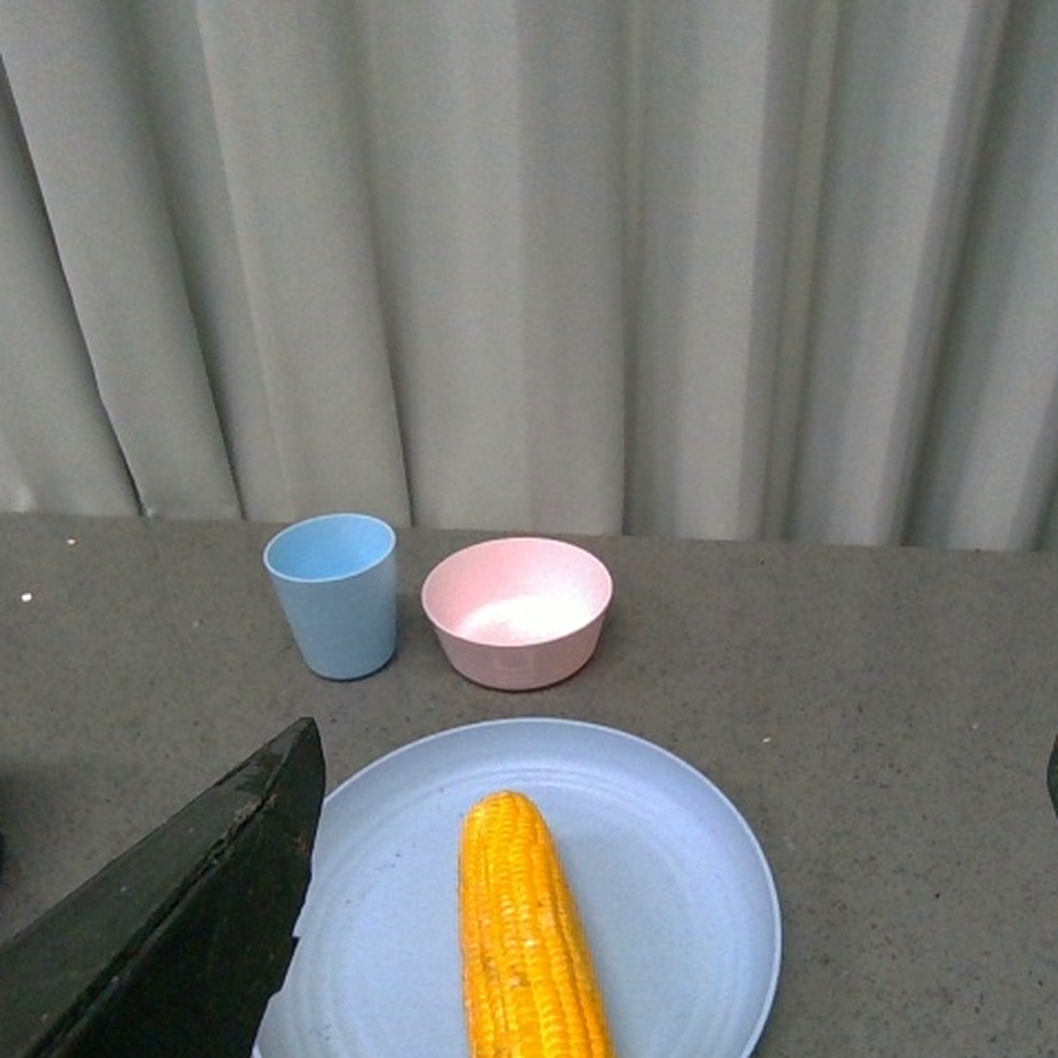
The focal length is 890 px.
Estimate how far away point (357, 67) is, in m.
0.550
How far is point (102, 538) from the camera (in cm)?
70.8
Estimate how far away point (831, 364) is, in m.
0.659
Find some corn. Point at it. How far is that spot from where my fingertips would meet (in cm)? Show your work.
Where the fingertips would meet: at (665, 740), depth ≈ 10.0 cm
Corn: at (530, 972), depth ≈ 32.5 cm
Ahead = object depth − fingertip depth = 32.5 − 10.0 = 22.5 cm
Right of the fingertips ≈ -3.2 cm
Down from the fingertips ≈ 13.7 cm
Distance = √(ahead² + right² + down²) = √(22.5² + (-3.2)² + 13.7²) = 26.5 cm
